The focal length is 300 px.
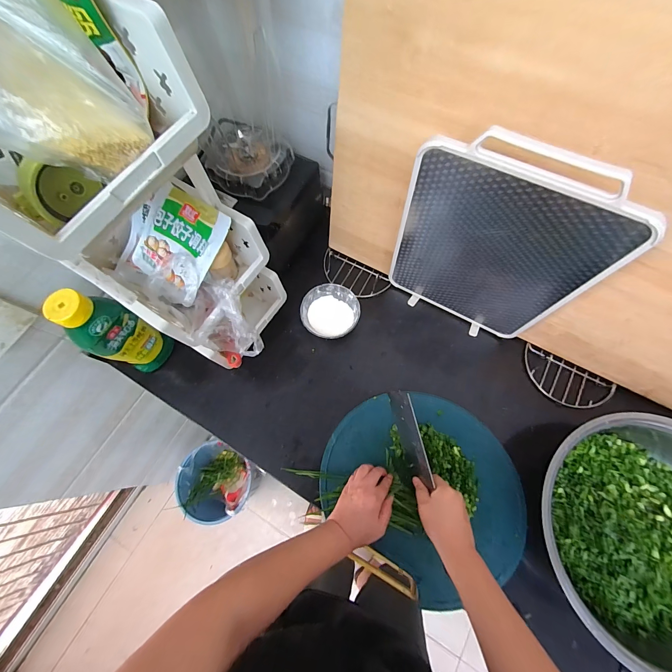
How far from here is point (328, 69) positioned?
0.492m

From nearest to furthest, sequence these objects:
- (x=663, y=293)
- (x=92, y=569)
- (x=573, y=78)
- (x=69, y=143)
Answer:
(x=69, y=143) → (x=573, y=78) → (x=663, y=293) → (x=92, y=569)

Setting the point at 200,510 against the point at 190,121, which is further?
the point at 200,510

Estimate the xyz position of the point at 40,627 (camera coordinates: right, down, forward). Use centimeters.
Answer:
(-103.0, 101.6, 105.8)

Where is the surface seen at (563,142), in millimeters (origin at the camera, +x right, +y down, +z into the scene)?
(279, -237, 372)

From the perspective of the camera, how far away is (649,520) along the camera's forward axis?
455 mm

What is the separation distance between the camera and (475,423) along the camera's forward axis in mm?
578

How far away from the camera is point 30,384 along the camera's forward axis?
0.550 meters

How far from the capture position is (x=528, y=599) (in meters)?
0.491

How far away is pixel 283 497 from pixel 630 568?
3.512 ft

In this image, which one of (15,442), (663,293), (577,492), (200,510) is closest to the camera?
(663,293)

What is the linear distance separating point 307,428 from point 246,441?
118 millimetres

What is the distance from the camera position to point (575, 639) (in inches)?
18.57

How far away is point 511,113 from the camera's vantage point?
374mm

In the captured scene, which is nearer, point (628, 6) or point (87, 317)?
point (628, 6)

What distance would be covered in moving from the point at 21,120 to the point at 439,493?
23.05 inches

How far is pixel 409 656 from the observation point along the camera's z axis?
42.1 centimetres

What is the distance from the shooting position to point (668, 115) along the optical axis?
0.313 m

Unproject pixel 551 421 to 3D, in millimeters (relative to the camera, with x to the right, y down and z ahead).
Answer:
(416, 164, 586)

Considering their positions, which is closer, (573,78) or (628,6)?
(628,6)

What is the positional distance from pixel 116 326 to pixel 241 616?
17.79 inches

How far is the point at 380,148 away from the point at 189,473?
1.106m

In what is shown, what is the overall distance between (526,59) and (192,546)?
161.3 centimetres
